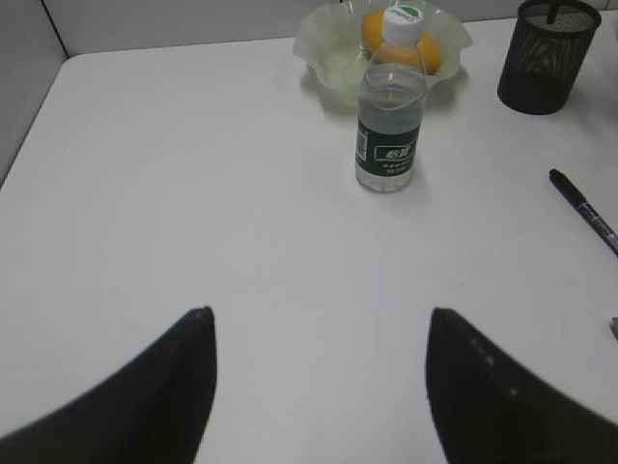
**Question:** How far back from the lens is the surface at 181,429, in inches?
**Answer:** 3.7

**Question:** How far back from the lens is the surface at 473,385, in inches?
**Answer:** 3.5

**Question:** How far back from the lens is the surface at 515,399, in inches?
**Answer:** 3.1

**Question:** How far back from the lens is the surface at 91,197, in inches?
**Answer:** 19.3

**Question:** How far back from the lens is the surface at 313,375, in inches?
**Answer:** 14.1

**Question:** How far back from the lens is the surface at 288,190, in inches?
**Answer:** 19.1

